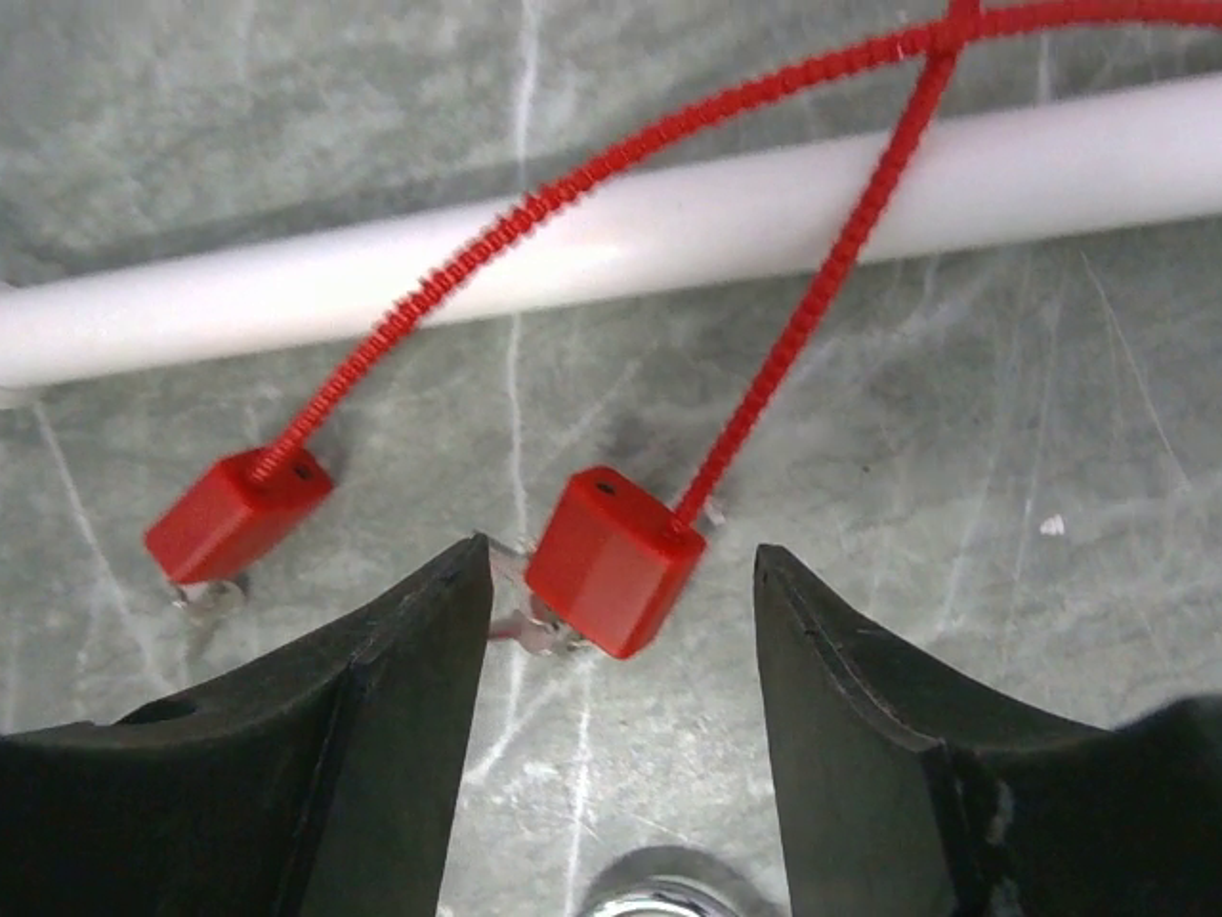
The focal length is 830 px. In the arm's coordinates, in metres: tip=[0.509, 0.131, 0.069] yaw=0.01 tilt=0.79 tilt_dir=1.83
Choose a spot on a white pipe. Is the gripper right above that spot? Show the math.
White pipe: pixel (1190, 148)
Where the gripper would land: (660, 526)
Error right in the image ≈ 0.099 m
Error up in the image ≈ 0.074 m
Image right, in the arm's axes = (cos(yaw), sin(yaw)) = (cos(0.01), sin(0.01)) = (1.000, 0.010)
Image up, in the arm's axes = (-sin(yaw), cos(yaw)) = (-0.010, 1.000)
Move = error right × image right + error up × image up = 0.099 × (1.000, 0.010) + 0.074 × (-0.010, 1.000) = (0.098, 0.075) m
Target = tip + move = (0.509, 0.131) + (0.098, 0.075) = (0.607, 0.206) m
Length of the move = √(0.098² + 0.075²) = 0.123 m
Lined up (within 0.02 m)? 0.123 ≥ 0.02, so no
